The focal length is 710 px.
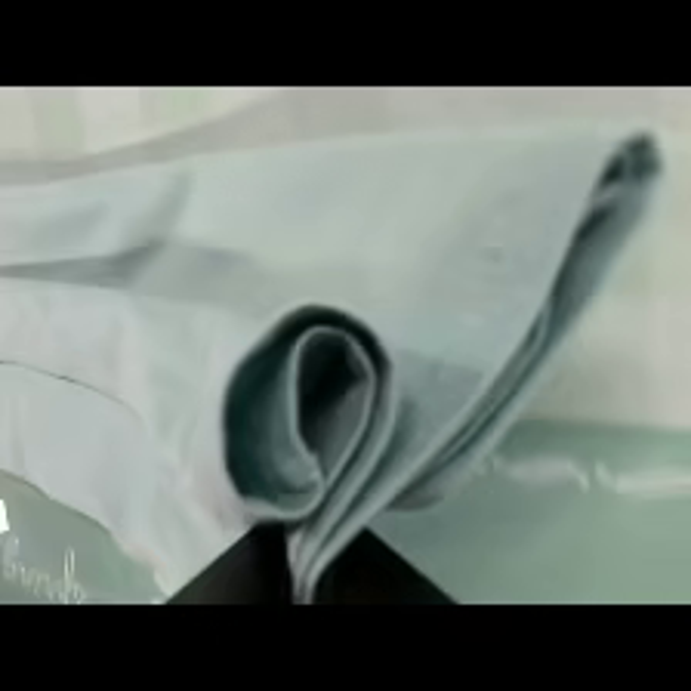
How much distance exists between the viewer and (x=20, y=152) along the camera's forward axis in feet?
1.17

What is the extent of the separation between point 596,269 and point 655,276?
1.5 centimetres

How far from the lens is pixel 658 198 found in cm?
19.2

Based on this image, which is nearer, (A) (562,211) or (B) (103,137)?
(A) (562,211)

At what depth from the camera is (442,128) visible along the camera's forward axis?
0.22 m

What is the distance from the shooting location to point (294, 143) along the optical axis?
256mm

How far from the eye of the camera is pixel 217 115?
0.28 metres

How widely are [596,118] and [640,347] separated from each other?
0.07 meters

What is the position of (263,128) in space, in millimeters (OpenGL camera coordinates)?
(-14, 97, -268)

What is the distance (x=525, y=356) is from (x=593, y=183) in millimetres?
54

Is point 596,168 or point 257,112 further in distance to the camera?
point 257,112

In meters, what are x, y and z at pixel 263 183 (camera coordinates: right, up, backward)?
(-0.014, 0.075, -0.263)

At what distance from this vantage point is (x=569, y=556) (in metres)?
0.24

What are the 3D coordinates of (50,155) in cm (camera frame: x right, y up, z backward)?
(-12.2, 11.2, -34.8)

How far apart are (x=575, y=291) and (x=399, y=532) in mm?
114

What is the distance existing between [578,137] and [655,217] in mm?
31

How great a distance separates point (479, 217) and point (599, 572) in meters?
0.12

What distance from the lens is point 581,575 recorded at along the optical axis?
24.2 centimetres

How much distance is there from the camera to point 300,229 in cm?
25.6

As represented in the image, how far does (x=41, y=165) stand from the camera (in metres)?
0.35
